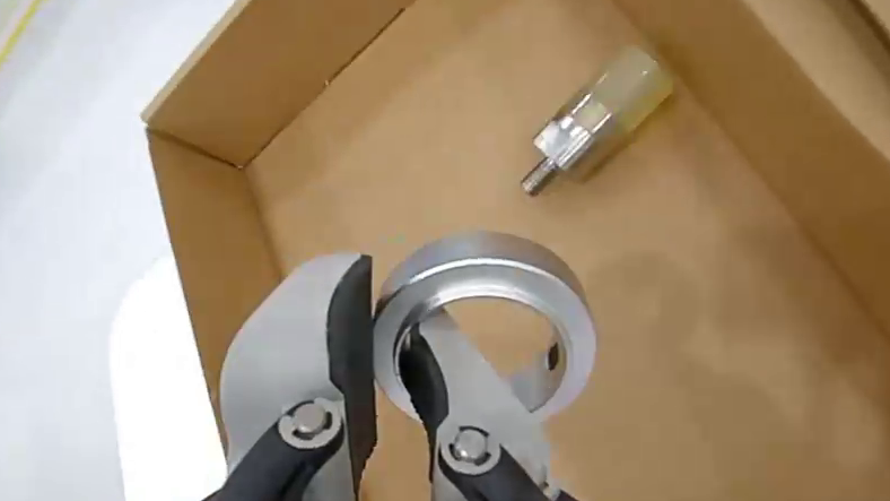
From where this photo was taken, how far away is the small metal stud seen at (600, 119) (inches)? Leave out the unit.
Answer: 7.3
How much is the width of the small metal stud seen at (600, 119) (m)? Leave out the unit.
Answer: 0.024
